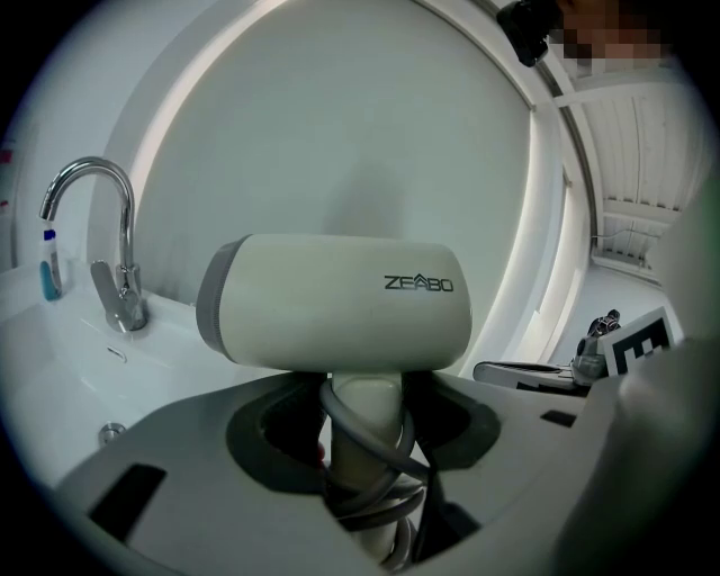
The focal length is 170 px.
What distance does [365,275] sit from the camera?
2.53 inches

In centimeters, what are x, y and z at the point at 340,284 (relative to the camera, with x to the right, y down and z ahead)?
(-0.8, -0.1, 6.2)

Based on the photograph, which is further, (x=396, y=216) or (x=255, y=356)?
(x=396, y=216)

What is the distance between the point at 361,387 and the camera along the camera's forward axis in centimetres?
6.8

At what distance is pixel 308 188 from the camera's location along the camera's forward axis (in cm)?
38.2

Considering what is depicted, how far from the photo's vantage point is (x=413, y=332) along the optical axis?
0.202ft

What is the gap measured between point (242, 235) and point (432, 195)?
0.573 meters

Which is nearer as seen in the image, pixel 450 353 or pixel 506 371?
pixel 450 353

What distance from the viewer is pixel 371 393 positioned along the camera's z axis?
0.068m

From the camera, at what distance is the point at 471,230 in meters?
0.597

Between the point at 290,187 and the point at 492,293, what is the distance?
1.008 m

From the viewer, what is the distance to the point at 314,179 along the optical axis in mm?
379

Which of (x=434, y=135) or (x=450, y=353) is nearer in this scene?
(x=450, y=353)

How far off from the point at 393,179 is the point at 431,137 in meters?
0.236

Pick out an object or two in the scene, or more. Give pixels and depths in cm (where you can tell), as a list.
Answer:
- hair dryer [338,303]: 6.0 cm
- faucet [127,309]
- grey cord [388,456]

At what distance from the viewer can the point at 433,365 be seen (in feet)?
0.224

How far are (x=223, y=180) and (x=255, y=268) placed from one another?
45.7 centimetres

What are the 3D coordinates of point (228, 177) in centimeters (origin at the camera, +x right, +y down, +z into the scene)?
(-32.2, -26.8, 30.9)
